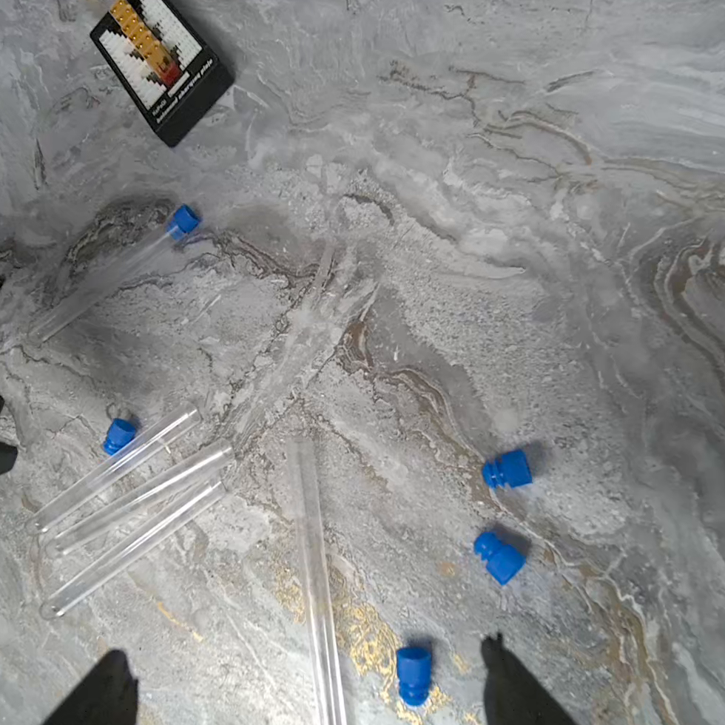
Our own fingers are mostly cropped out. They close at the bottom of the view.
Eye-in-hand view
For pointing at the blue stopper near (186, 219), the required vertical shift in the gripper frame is up.
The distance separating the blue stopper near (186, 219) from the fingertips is 31.4 centimeters.
